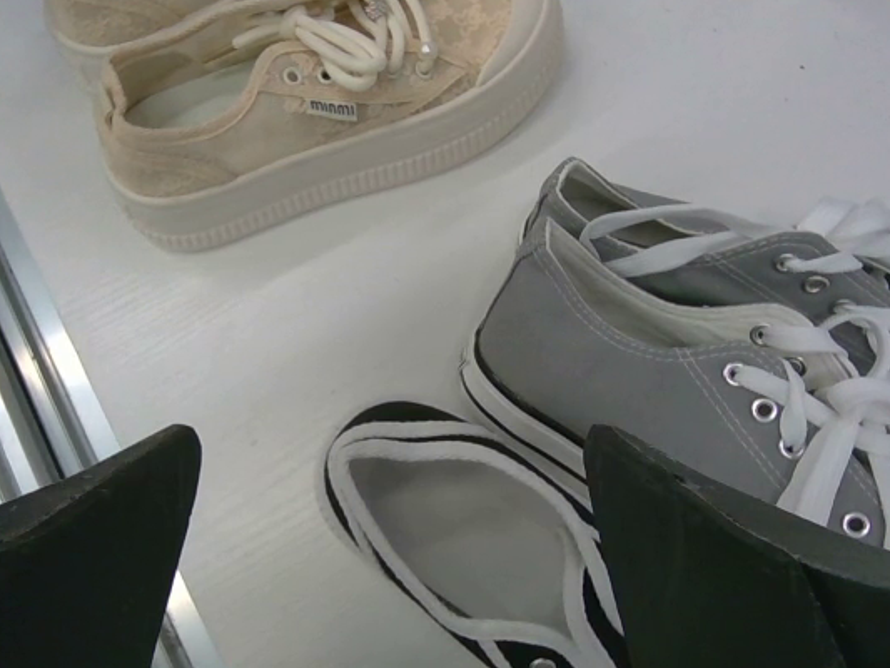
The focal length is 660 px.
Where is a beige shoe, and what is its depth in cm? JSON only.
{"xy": [278, 106], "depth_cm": 28.9}
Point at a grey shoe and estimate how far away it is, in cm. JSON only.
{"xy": [745, 393], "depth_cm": 23.7}
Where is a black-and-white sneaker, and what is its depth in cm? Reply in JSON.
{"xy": [490, 545], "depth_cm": 29.6}
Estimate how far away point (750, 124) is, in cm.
35.2
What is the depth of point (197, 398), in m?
0.32
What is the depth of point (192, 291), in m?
0.34
